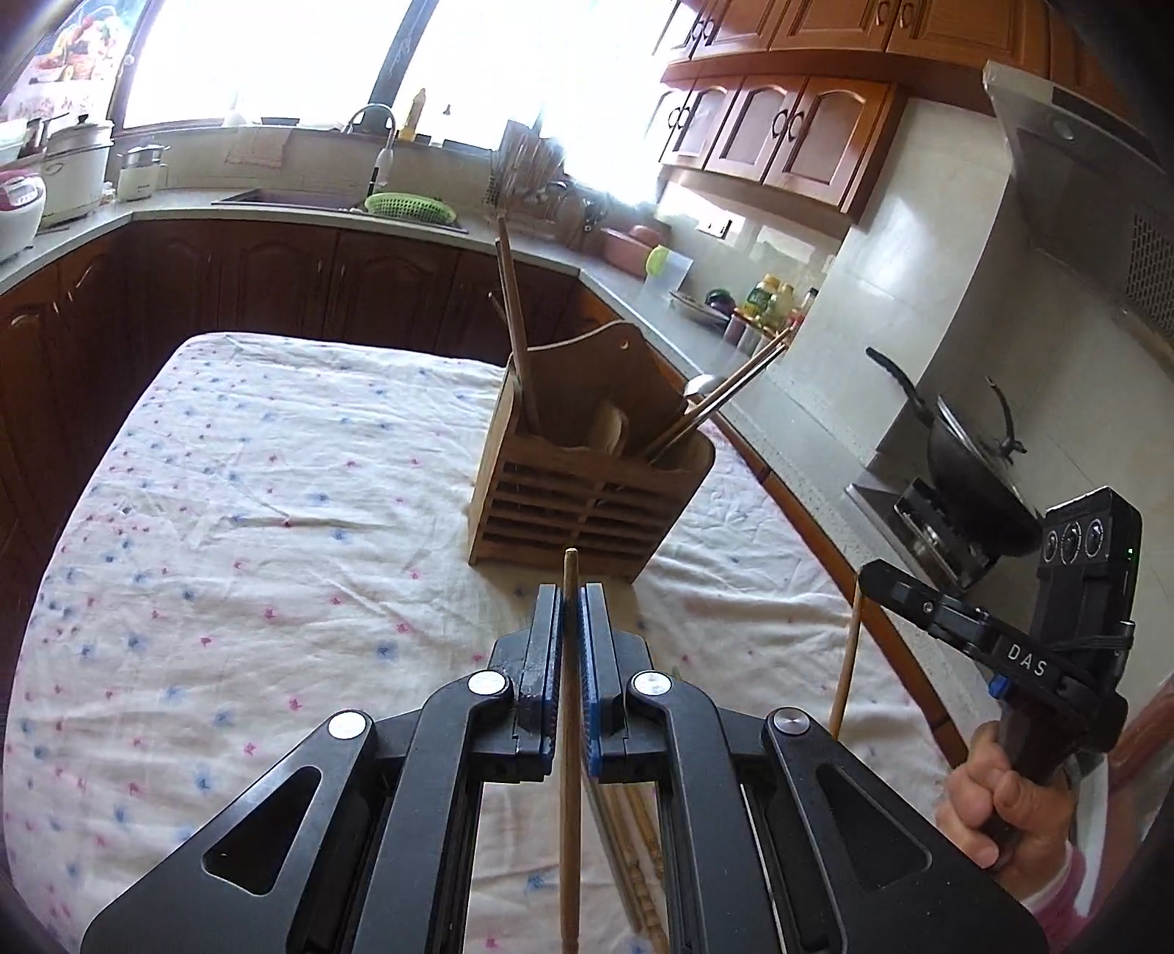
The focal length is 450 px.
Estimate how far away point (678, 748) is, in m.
0.062
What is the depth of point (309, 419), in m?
0.379
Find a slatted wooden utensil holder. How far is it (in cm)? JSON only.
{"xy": [548, 494], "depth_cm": 29.8}
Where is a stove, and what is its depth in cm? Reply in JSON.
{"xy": [910, 518], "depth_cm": 59.7}
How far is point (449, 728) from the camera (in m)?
0.067
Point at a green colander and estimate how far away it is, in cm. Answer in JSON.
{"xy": [409, 207], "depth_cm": 108.3}
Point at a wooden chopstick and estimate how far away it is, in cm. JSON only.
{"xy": [858, 597], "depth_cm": 17.9}
